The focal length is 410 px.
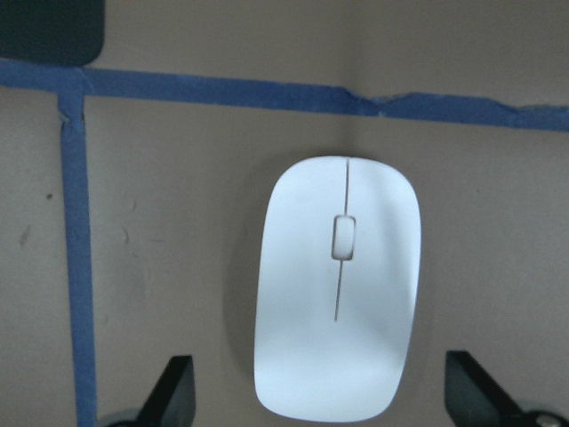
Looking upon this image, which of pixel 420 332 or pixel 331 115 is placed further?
pixel 420 332

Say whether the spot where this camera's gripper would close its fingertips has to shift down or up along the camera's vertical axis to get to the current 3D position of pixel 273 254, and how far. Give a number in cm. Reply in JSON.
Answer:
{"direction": "up", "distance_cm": 4.3}

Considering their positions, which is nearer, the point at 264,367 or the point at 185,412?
the point at 185,412

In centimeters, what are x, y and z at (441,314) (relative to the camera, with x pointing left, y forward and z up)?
(-6.5, 17.3, -4.2)

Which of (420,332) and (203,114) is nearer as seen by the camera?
(203,114)

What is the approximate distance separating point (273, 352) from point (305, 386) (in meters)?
0.020

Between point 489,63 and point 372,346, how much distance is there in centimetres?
11.5

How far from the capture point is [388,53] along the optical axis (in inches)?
5.83

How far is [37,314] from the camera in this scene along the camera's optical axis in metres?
0.177

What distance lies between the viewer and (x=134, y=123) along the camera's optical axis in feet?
0.512

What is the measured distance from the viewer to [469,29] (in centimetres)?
14.6

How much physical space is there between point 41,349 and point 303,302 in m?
0.119

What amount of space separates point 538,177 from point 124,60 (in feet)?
0.530

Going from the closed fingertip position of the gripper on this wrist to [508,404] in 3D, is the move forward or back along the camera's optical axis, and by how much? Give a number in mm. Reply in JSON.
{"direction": "back", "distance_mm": 49}

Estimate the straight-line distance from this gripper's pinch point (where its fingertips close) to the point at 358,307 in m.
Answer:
0.027

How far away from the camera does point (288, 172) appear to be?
5.92 inches

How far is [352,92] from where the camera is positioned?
0.152 meters

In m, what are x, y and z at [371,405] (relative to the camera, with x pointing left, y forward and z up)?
(-0.035, 0.171, -0.079)

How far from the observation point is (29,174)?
0.162 m

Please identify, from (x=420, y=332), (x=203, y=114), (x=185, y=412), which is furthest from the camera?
(x=420, y=332)

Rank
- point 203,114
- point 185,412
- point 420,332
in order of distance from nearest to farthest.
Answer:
point 185,412 → point 203,114 → point 420,332

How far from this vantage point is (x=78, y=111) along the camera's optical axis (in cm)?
15.5

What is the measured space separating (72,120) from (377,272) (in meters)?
0.129

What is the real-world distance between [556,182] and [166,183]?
151 millimetres

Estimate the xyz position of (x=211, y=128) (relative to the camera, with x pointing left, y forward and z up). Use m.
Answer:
(0.028, 0.156, 0.033)

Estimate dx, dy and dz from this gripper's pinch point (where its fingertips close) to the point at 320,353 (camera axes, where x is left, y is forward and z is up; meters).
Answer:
(-0.002, 0.005, 0.002)

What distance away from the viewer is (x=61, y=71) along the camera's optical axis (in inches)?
5.96
